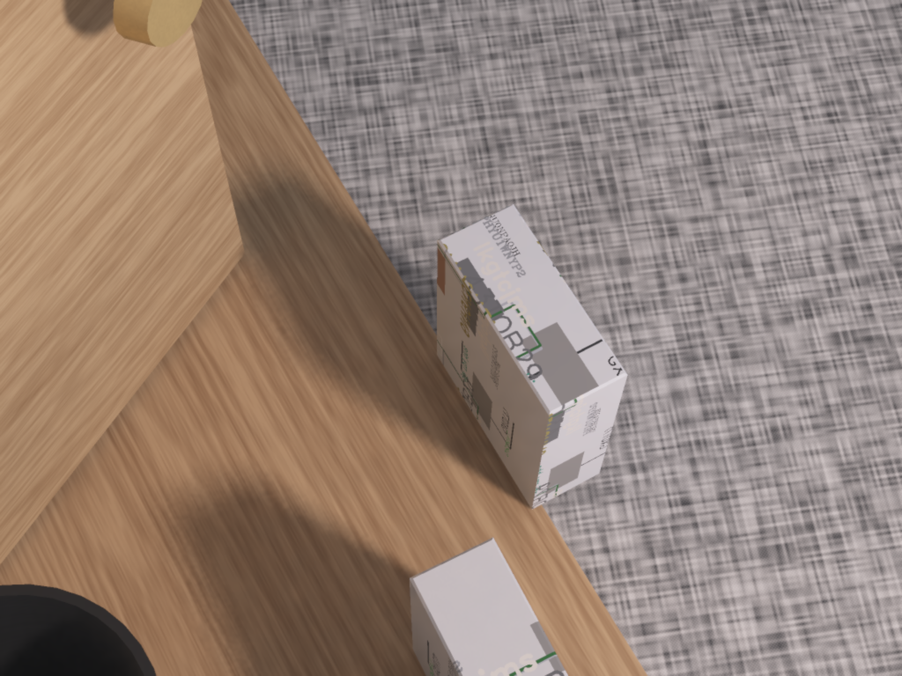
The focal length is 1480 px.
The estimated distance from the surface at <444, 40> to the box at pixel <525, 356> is 21.0cm.
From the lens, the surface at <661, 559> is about 52.5cm away.
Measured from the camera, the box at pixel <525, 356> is 45.9cm away.
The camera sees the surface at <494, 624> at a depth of 42.5cm.
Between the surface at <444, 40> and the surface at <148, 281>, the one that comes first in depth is the surface at <148, 281>.
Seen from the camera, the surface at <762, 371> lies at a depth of 55.8cm.
